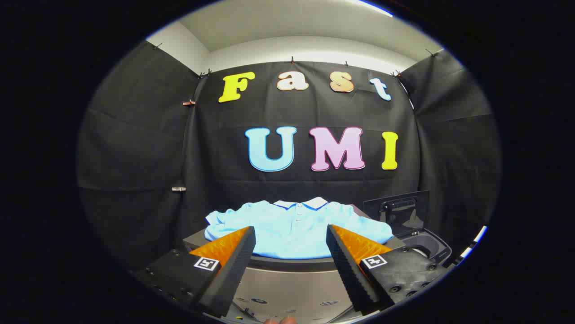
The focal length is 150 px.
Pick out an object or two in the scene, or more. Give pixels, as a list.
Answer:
- washing machine [426, 245]

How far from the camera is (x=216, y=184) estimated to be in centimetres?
91.5

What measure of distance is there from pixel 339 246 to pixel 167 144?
1.082m

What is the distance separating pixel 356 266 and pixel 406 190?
1.173m

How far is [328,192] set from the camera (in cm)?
89.4

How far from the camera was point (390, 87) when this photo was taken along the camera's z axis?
89.6cm

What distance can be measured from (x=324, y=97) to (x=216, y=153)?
2.863ft

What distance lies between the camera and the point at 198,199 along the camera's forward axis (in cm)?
86.8

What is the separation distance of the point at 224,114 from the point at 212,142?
249mm

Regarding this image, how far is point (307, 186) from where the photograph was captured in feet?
2.953

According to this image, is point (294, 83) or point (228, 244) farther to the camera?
point (294, 83)

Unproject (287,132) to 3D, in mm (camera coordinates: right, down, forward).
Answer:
(-21, -259, 912)

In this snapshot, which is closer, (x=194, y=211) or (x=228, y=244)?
(x=228, y=244)

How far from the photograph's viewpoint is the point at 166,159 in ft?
2.336

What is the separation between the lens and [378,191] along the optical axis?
878 mm

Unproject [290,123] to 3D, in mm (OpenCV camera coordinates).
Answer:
(2, -333, 913)

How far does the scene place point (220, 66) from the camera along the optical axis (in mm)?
919

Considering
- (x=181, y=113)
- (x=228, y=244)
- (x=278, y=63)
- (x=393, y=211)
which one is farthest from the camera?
(x=278, y=63)
